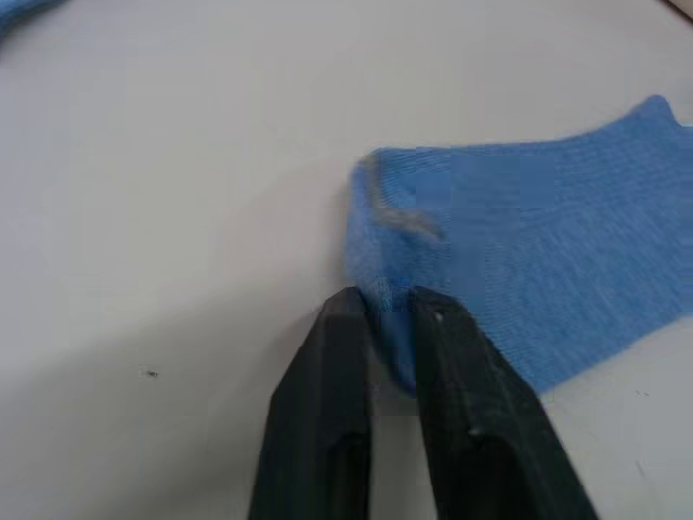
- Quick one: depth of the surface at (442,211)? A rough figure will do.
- 12cm
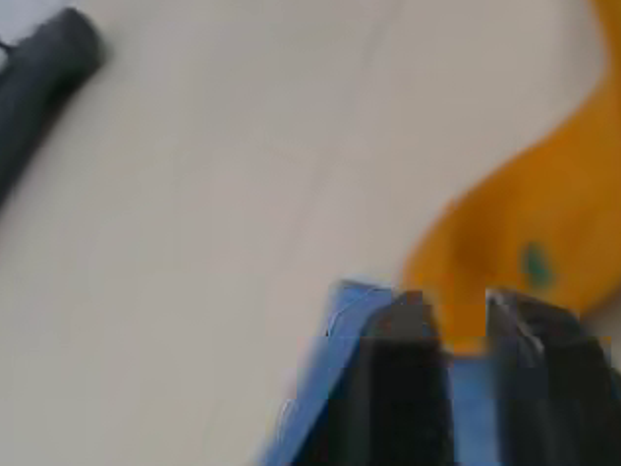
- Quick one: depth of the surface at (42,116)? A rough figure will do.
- 52cm
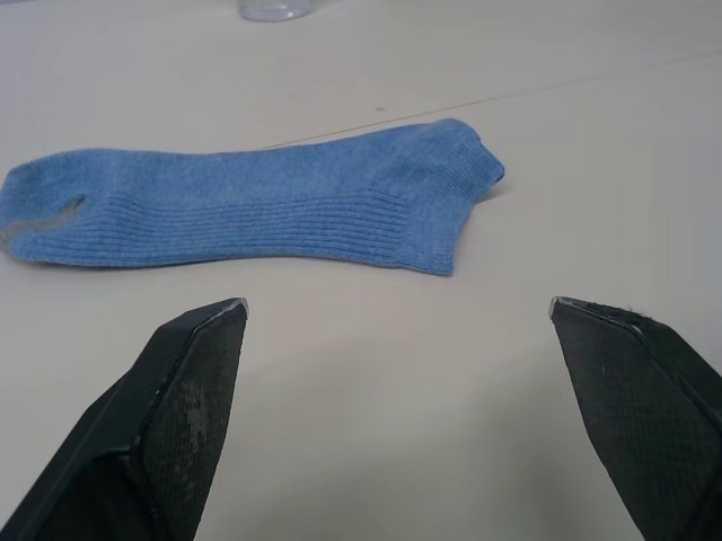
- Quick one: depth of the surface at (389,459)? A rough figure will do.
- 11cm
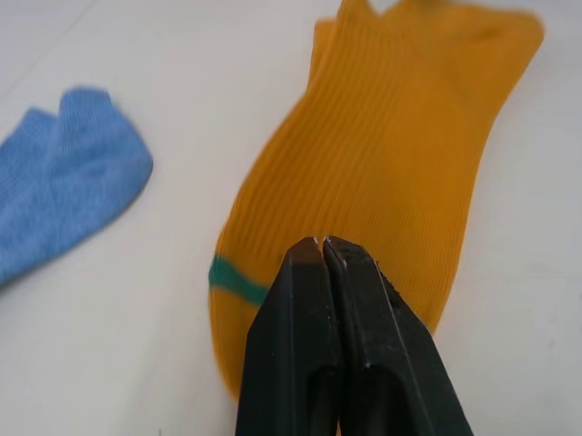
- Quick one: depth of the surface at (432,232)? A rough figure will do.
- 12cm
